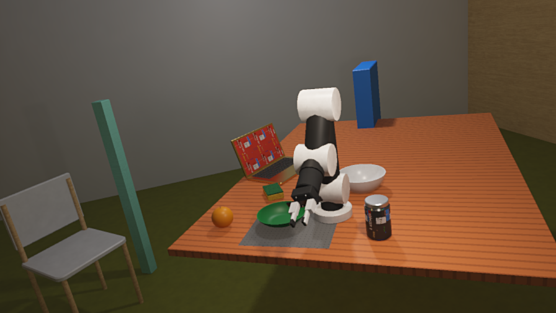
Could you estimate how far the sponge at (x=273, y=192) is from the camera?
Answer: 1.64 meters
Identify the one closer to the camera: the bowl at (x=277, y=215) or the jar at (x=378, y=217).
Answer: The jar
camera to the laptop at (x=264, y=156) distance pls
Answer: 2.00 meters
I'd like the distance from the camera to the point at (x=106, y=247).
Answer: 2.32 meters
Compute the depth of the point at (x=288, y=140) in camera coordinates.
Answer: 2.43 meters
